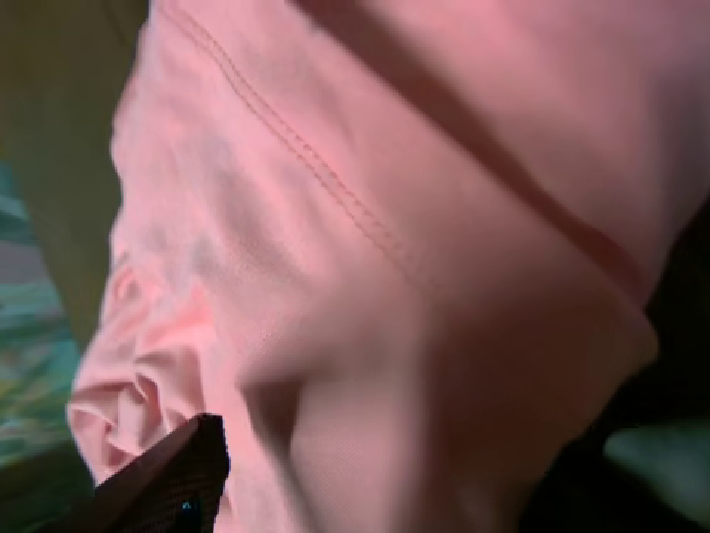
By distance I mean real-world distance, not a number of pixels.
the spot at x=126, y=27–the spot at x=469, y=108 distance:
161 millimeters.
the spot at x=629, y=116 z-depth:
73 millimeters.
camera depth of the spot at x=65, y=39:
233 millimeters.
